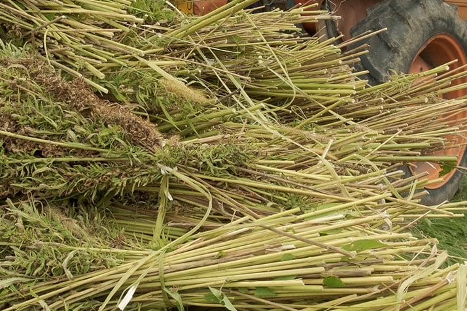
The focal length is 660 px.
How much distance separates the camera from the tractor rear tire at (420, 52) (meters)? About 3.7 metres
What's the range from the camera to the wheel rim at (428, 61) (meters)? About 3.8 metres
